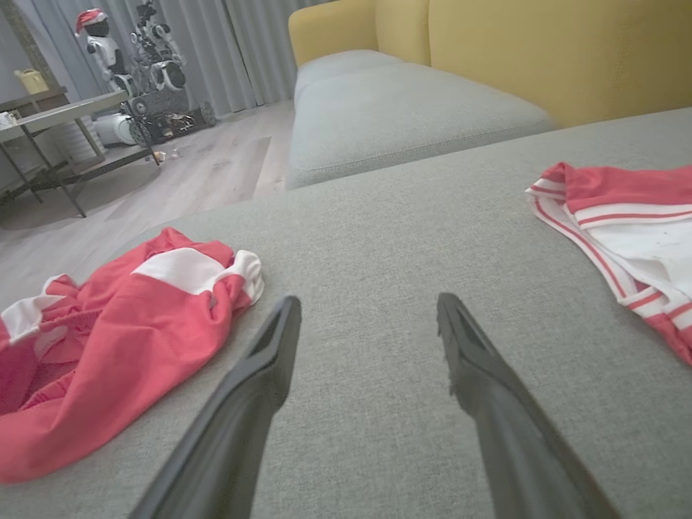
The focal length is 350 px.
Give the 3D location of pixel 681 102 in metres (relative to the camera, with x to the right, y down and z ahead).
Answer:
(0.611, -0.288, 0.593)

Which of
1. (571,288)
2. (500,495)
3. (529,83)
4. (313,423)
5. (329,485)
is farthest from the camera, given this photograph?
(529,83)

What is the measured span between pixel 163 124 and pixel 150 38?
0.681m

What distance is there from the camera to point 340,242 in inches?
13.12

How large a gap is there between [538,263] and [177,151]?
2775 mm

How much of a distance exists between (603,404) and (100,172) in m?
2.579

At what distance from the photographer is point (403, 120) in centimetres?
73.5

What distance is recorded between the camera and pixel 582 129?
458 mm

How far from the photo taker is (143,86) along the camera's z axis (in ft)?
10.107

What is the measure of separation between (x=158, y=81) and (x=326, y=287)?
347.4 cm

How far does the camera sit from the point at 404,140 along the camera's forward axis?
683mm

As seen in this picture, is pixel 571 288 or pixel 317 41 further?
pixel 317 41

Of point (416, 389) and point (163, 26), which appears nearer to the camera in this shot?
point (416, 389)

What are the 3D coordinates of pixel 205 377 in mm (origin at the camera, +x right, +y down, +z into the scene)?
(-95, 80, 240)

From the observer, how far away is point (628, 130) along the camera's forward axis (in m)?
0.421

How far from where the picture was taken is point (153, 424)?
0.724 feet

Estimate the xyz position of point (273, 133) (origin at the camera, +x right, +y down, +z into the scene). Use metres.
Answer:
(-0.486, -0.850, 2.452)

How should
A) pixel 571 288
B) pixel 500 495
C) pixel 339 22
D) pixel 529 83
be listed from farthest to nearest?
pixel 339 22, pixel 529 83, pixel 571 288, pixel 500 495

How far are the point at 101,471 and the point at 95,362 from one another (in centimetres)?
6.5

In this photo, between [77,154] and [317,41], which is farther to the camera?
[77,154]

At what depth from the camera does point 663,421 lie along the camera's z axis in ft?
0.536

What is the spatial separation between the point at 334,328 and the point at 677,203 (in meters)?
0.273

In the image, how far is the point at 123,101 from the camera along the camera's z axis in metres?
1.910
